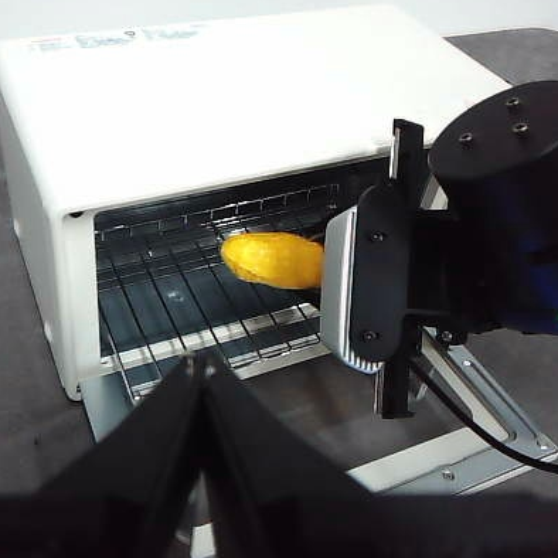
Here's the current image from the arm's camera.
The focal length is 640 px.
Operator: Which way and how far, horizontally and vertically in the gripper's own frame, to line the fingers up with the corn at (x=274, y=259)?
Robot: Right: 3.7 centimeters and down: 5.4 centimeters.
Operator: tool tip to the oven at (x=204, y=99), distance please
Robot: Approximately 32.9 centimeters.
